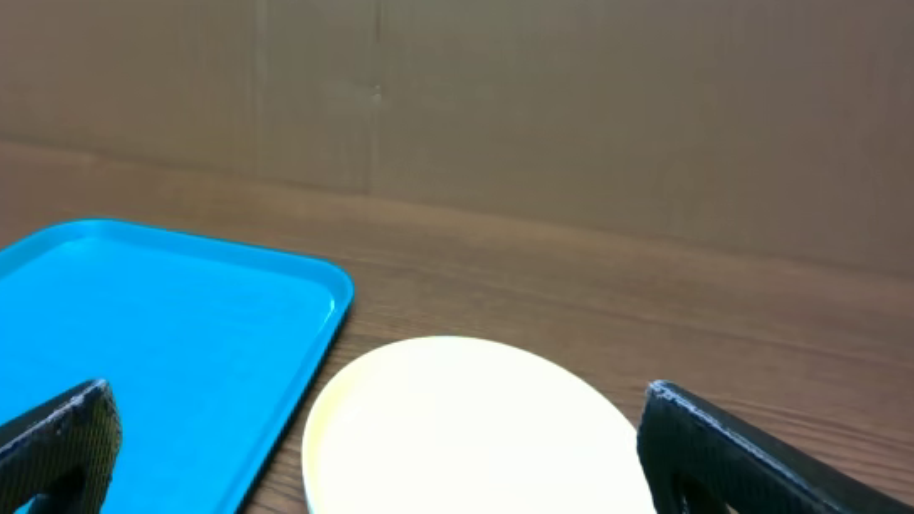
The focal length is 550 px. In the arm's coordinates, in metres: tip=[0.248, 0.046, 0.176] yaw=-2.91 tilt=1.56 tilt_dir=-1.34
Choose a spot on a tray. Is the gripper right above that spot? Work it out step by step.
Tray: pixel (96, 328)
Going straight down, the gripper lands: below the image
Offset right in the image ~ -0.194 m
Offset up in the image ~ 0.247 m
Image right, in the arm's axes = (cos(yaw), sin(yaw)) = (cos(-2.91), sin(-2.91)) = (-0.973, -0.230)
Image up, in the arm's axes = (-sin(yaw), cos(yaw)) = (0.230, -0.973)
Move = offset right * image right + offset up * image up = -0.194 * (-0.973, -0.230) + 0.247 * (0.230, -0.973) = (0.246, -0.196) m
New position = tip + move = (0.248, 0.046) + (0.246, -0.196) = (0.494, -0.150) m
Distance to move = sqrt(0.246**2 + (-0.196)**2) = 0.315 m
Lined up (within 0.02 m)? 0.315 >= 0.02, so no
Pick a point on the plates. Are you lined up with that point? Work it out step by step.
Plates: pixel (474, 424)
Going straight down, the gripper lands: below the image
Offset right in the image ~ 0.069 m
Offset up in the image ~ 0.172 m
Image right, in the arm's axes = (cos(yaw), sin(yaw)) = (cos(-2.91), sin(-2.91)) = (-0.973, -0.230)
Image up, in the arm's axes = (-sin(yaw), cos(yaw)) = (0.230, -0.973)
Move = offset right * image right + offset up * image up = 0.069 * (-0.973, -0.230) + 0.172 * (0.230, -0.973) = (-0.028, -0.183) m
New position = tip + move = (0.248, 0.046) + (-0.028, -0.183) = (0.220, -0.137) m
Distance to move = sqrt((-0.028)**2 + (-0.183)**2) = 0.185 m
Lined up (within 0.02 m)? 0.185 >= 0.02, so no
